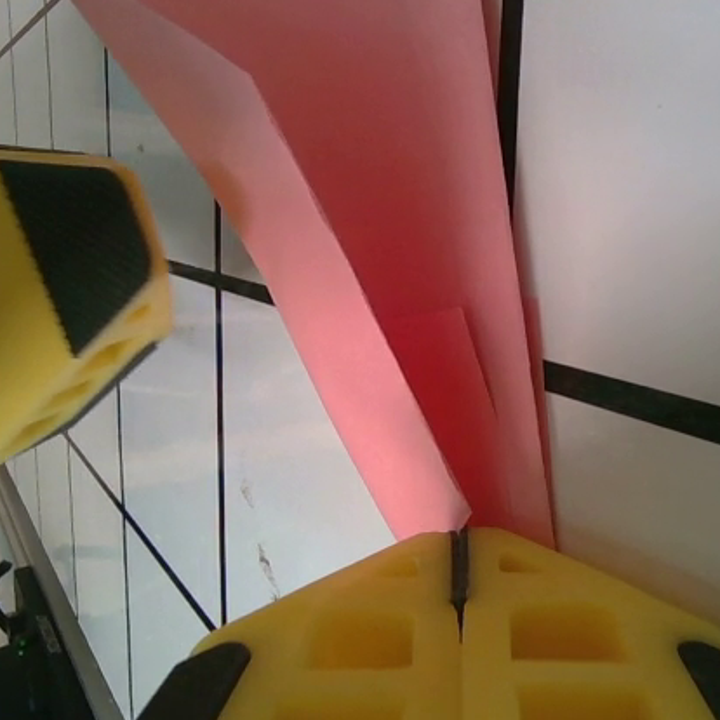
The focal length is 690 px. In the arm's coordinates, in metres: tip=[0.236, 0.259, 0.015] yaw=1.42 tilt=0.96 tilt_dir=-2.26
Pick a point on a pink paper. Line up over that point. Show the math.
Pink paper: at (298, 32)
Where the gripper would land: (506, 555)
Error right in the image ≈ -0.015 m
Error up in the image ≈ 0.075 m
Image right, in the arm's axes = (cos(yaw), sin(yaw)) = (cos(1.42), sin(1.42)) = (0.150, 0.989)
Image up, in the arm's axes = (-sin(yaw), cos(yaw)) = (-0.989, 0.150)
Move = error right · image right + error up · image up = -0.015 · (0.150, 0.989) + 0.075 · (-0.989, 0.150) = (-0.076, -0.004) m
Target = tip + move = (0.236, 0.259) + (-0.076, -0.004) = (0.160, 0.255) m
Length of the move = √((-0.076)² + (-0.004)²) = 0.076 m
Lined up to begin with (within 0.02 m)? 0.076 ≥ 0.02, so no
